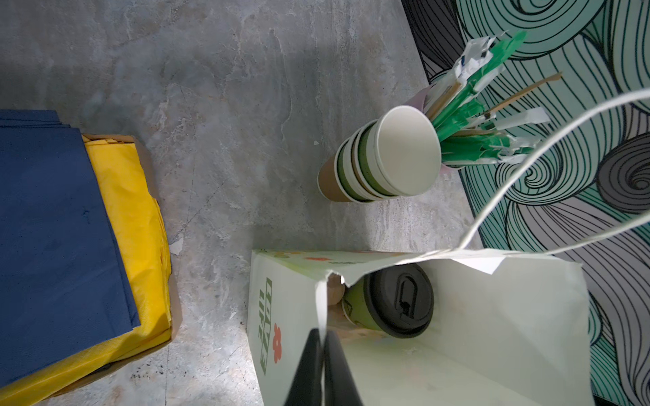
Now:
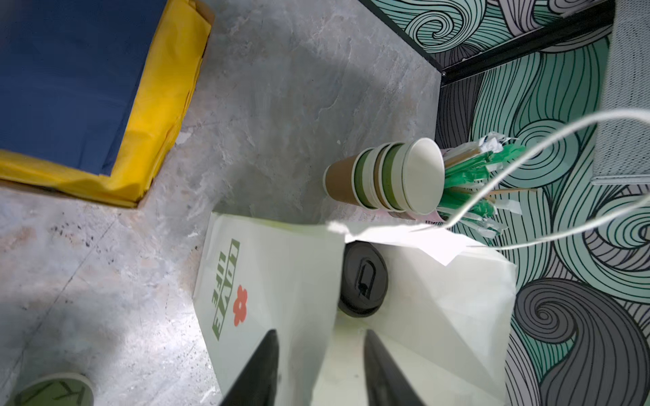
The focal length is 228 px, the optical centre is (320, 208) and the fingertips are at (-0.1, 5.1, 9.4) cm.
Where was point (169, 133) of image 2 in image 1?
[162, 258]
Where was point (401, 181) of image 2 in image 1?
[382, 175]
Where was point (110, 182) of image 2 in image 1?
[143, 328]
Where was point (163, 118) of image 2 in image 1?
[152, 246]
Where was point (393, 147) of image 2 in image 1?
[363, 133]
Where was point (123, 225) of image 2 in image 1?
[177, 343]
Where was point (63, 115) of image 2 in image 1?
[80, 306]
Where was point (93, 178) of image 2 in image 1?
[130, 334]
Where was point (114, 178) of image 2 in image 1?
[144, 323]
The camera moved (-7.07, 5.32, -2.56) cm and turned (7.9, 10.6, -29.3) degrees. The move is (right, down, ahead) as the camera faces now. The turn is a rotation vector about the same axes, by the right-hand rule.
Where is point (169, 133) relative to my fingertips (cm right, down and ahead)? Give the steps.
Same point in image 1: (162, 258)
Lens distortion: small
Corrected for the turn = (162, 258) rotated by (-7.9, -10.6, 29.3) degrees = (73, 189)
Parallax in x = 73 - 169 = -96 px
Pixels from centre = 73 - 320 = -247 px
Depth = (focal length × move right - pixels from centre × move ahead) / parallax = (228 × (-7.07) - (-247) × (-2.56)) / (-96) = (-1611.96 - 632.32) / (-96) = -2244.28 / (-96) = 23.4 cm
Right of the camera ≈ -15.5 cm
Down from the camera ≈ -7.3 cm
Offset = (right, down, depth) - fingertips = (-15.5, -7.3, 23.4) - (-0.1, 5.1, 9.4) = (-15.4, -12.4, 14.0) cm
Would closing now pinch that exact spot? no
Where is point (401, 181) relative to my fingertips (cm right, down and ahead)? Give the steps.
Same point in image 1: (382, 175)
Lens distortion: small
Corrected for the turn = (382, 175) rotated by (-7.9, -10.6, 29.3) degrees = (340, 229)
Parallax in x = 340 - 401 = -61 px
Pixels from centre = 340 - 320 = 20 px
Depth = (focal length × move right - pixels from centre × move ahead) / parallax = (228 × (-7.07) - 20 × (-2.56)) / (-61) = (-1611.96 - (-51.2)) / (-61) = -1560.76 / (-61) = 25.6 cm
Right of the camera = (x - centre x) × depth / focal length = (401 - 320) × 25.6 / 228 = 9.1 cm
Down from the camera = (y - centre y) × depth / focal length = (181 - 208) × 25.6 / 228 = -3.0 cm
Offset = (right, down, depth) - fingertips = (9.1, -3.0, 25.6) - (-0.1, 5.1, 9.4) = (9.2, -8.1, 16.2) cm
Would closing now pinch that exact spot? no
